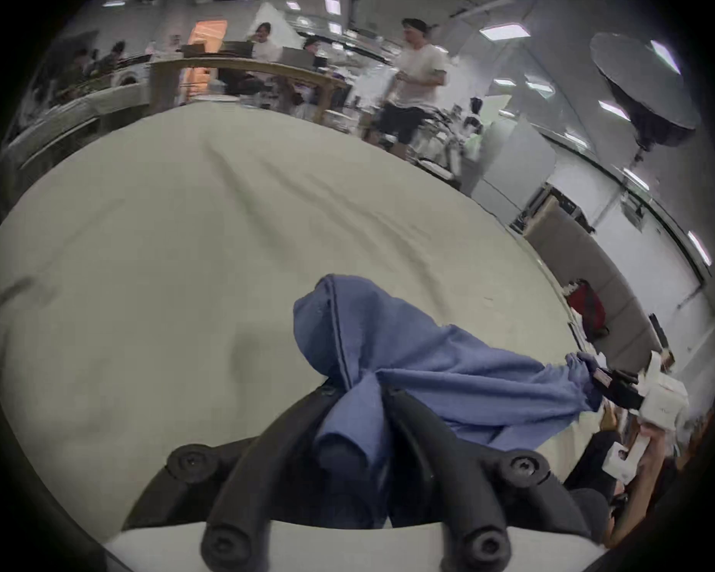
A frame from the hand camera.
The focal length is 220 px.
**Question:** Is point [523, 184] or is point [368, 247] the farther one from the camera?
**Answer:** Point [523, 184]

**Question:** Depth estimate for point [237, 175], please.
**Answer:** 26 centimetres

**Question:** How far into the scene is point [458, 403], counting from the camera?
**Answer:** 12 centimetres

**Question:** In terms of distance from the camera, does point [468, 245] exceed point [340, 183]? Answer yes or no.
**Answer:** Yes

